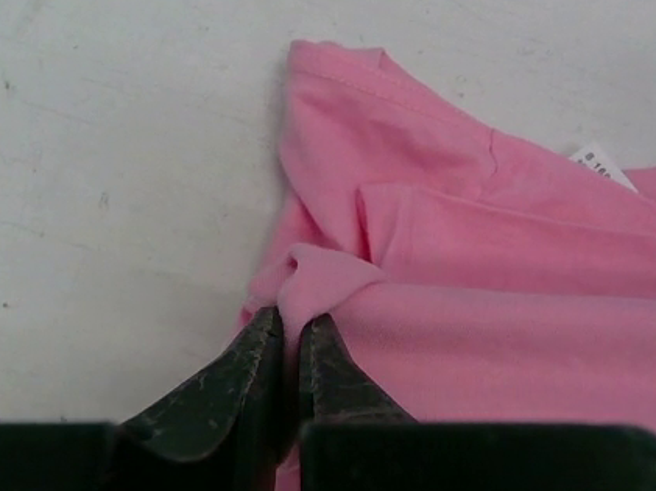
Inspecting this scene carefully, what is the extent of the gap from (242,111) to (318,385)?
171 mm

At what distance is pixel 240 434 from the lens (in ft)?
0.251

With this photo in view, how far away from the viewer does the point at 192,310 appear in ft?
0.729

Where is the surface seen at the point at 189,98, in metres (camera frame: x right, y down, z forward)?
(-0.056, -0.059, 0.246)

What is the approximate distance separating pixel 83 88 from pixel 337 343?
0.181m

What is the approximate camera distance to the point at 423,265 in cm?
21.7

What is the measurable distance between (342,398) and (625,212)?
180 millimetres

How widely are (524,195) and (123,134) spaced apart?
15.6 cm

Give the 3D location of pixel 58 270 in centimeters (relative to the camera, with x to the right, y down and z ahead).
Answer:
(-9.9, 0.9, 22.3)

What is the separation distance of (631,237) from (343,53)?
0.422ft

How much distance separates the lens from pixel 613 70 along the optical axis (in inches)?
10.38

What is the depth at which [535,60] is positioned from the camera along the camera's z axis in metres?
0.263

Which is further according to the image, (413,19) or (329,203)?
(413,19)

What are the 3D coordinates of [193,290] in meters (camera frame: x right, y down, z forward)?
(-0.049, 0.017, 0.224)

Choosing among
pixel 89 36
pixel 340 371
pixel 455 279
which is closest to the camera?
pixel 340 371

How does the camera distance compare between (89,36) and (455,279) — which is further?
(89,36)

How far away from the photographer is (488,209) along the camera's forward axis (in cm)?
22.3

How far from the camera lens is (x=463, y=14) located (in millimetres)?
267

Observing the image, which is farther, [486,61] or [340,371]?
[486,61]

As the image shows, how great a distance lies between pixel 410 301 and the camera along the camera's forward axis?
6.58 inches

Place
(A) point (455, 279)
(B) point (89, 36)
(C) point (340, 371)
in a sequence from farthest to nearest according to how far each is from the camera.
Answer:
1. (B) point (89, 36)
2. (A) point (455, 279)
3. (C) point (340, 371)

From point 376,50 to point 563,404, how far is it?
155mm

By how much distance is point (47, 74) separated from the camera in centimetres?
24.5
